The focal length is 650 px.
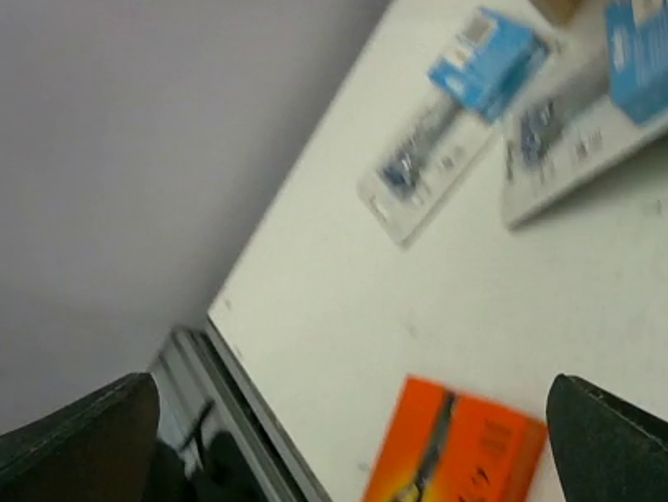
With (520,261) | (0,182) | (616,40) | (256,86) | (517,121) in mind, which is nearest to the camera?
(616,40)

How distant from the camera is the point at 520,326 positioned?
16.14 inches

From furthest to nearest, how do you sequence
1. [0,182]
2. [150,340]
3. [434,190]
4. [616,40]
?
[150,340] → [0,182] → [434,190] → [616,40]

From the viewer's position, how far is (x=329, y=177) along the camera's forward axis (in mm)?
650

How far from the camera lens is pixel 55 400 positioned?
2.395 feet

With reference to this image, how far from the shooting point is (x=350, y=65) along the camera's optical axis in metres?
0.741

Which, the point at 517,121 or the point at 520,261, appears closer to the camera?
the point at 520,261

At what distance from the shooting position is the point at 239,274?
0.708 m

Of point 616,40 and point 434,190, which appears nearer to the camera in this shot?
point 616,40

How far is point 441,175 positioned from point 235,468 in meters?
0.310

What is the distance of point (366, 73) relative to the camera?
0.674m

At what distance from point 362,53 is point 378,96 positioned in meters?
0.124

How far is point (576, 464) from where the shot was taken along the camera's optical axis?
0.123 metres

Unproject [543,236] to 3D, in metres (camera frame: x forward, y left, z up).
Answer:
(0.425, -0.138, 0.009)

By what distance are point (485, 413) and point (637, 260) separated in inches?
4.90

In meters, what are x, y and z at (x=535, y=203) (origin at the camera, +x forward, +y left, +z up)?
(0.420, -0.130, 0.030)

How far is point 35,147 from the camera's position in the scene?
625 mm

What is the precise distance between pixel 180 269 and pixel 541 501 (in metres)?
0.500

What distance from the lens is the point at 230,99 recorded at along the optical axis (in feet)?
2.277

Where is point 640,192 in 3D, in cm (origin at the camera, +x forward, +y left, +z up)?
(38.5, -18.3, 3.5)

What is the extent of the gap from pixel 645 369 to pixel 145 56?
524 millimetres

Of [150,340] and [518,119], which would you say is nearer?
[518,119]

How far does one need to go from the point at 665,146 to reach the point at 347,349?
0.902ft
